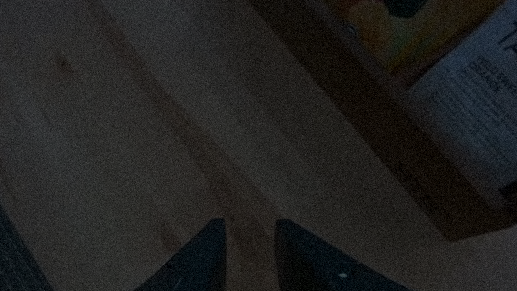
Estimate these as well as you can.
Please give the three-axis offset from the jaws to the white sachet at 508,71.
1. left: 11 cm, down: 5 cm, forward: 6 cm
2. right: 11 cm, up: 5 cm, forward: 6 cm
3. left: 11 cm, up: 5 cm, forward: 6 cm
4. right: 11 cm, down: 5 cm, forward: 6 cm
2. right: 11 cm, up: 5 cm, forward: 6 cm
